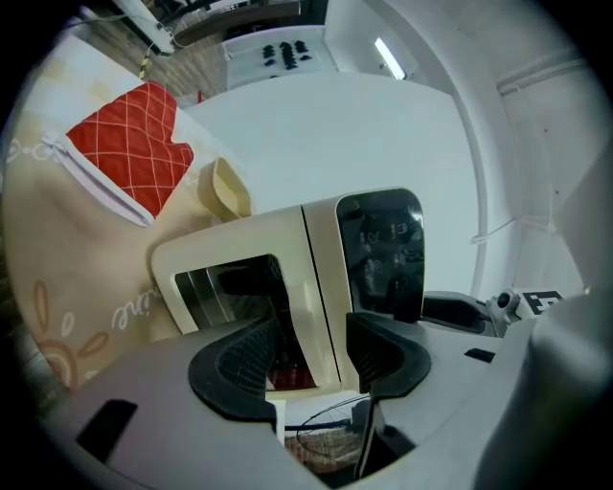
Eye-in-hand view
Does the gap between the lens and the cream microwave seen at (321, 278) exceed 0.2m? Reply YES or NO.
NO
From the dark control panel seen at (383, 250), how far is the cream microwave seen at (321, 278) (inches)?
They're about 2.0in apart.
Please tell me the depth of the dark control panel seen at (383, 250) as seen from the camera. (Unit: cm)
Roughly 10.3cm.
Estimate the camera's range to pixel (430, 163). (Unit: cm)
56.6cm from the camera.
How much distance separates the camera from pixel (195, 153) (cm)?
Looks like 21.6cm.
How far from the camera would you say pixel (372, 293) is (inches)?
4.2in or so.
